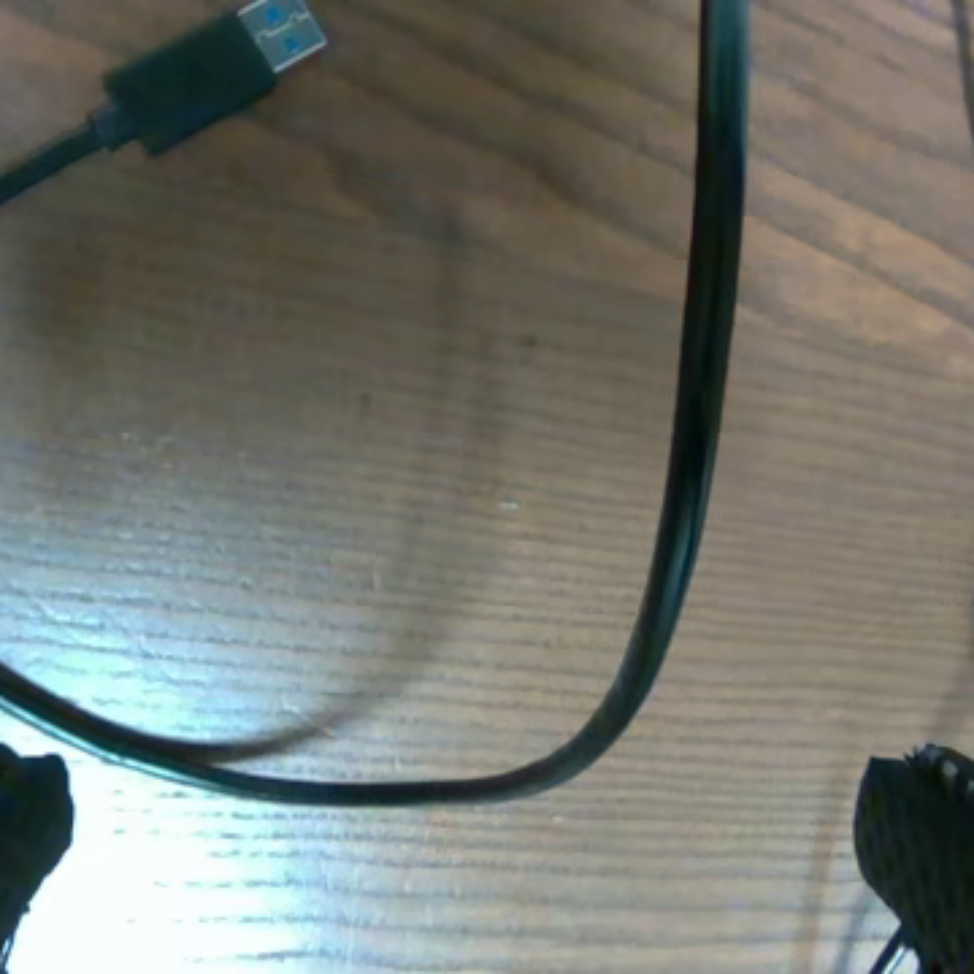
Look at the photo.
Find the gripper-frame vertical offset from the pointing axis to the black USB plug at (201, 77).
Up 6.9 centimetres.
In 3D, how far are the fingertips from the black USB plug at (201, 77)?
13.4 centimetres.
